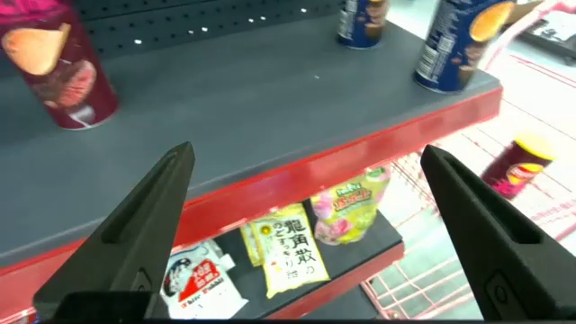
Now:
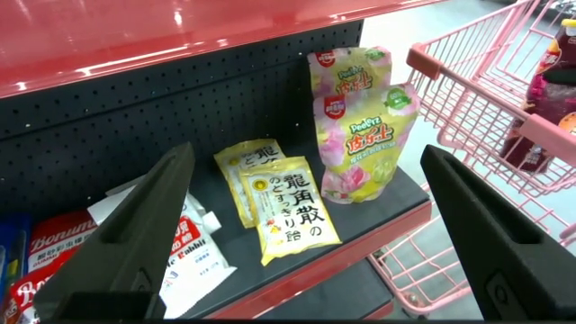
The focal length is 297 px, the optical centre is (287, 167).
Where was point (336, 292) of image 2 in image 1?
[328, 309]
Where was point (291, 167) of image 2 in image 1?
[290, 213]
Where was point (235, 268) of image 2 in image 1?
[247, 300]
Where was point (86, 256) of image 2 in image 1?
on the gripper
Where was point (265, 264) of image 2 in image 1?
[269, 297]
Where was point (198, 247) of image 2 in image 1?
[218, 284]
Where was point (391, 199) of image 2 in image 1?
[371, 241]
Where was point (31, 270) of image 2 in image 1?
hidden
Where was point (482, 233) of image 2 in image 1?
on the gripper
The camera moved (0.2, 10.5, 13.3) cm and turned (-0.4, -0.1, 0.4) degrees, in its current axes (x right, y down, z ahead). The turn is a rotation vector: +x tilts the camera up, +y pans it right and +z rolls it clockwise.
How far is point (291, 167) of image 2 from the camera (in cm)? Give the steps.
Match in image 1: (290, 213)
Lens distortion: small
Corrected for the turn = (290, 213) rotated by (0.4, 0.1, -0.4) degrees = (291, 211)
Parallax in y = 211 - 167 = 44 px
Pixels from centre = 211 - 167 = 44 px
Depth = (focal length × move down - pixels from centre × move ahead) / parallax = (297 × 10.5 - 44 × 13.3) / 44 = (3118.5 - 585.2) / 44 = 2533.3 / 44 = 57.6 cm
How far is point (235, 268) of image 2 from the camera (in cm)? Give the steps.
Match in image 1: (247, 300)
Lens distortion: small
Corrected for the turn = (247, 300) rotated by (0.4, 0.1, -0.4) degrees = (249, 298)
Parallax in y = 298 - 268 = 30 px
Pixels from centre = 298 - 167 = 131 px
Depth = (focal length × move down - pixels from centre × move ahead) / parallax = (297 × 10.5 - 131 × 13.3) / 30 = (3118.5 - 1742.3) / 30 = 1376.2 / 30 = 45.9 cm
